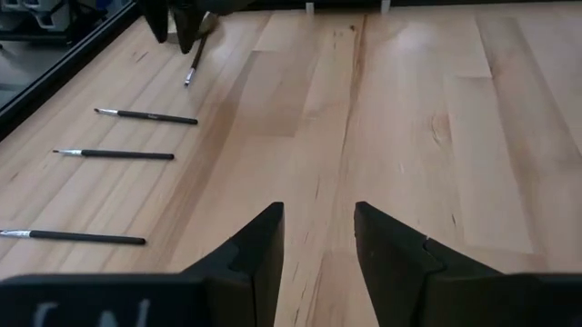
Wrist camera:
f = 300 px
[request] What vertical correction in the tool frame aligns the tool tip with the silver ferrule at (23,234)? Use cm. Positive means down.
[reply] 8.5
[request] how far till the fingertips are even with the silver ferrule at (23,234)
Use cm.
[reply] 11.6
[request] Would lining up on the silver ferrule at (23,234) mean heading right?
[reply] no
